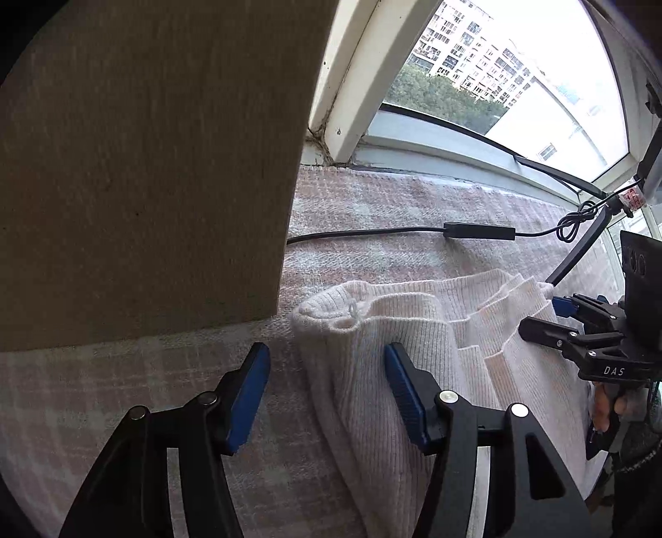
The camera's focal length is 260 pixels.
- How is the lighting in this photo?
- Daylight from the window makes the outside very bright, while the brown panel on the left is in shade.
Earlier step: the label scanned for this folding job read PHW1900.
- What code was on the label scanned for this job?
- PHW1900
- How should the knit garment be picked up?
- Pinch a folded edge gently.
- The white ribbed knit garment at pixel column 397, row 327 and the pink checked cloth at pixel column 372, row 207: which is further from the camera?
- The pink checked cloth is deeper.
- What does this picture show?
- A folded, pale ribbed knit garment lies on a checked cloth by a window, with black gripper jaws in front and another hand-held gripper at the right.
